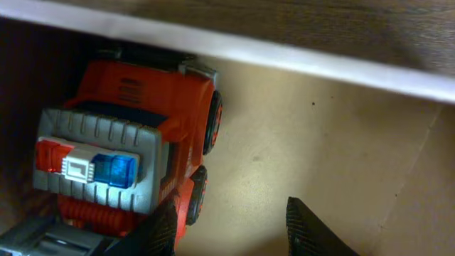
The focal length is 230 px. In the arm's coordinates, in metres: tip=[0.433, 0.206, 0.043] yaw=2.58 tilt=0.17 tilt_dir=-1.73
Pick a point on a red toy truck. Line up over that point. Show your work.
Red toy truck: at (121, 142)
Going straight down, the gripper lands at: (231, 160)
Error right in the picture ≈ -0.036 m
Error up in the picture ≈ 0.031 m
Picture right, in the arm's axes = (cos(yaw), sin(yaw)) = (cos(2.58), sin(2.58)) = (-0.846, 0.533)
Picture up, in the arm's axes = (-sin(yaw), cos(yaw)) = (-0.533, -0.846)
Move = error right · picture right + error up · picture up = -0.036 · (-0.846, 0.533) + 0.031 · (-0.533, -0.846) = (0.014, -0.045) m
New position = tip + move = (0.433, 0.206) + (0.014, -0.045) = (0.447, 0.161) m
Distance to move = √(0.014² + (-0.045)²) = 0.047 m
Already lined up (within 0.02 m)? 0.047 ≥ 0.02, so no
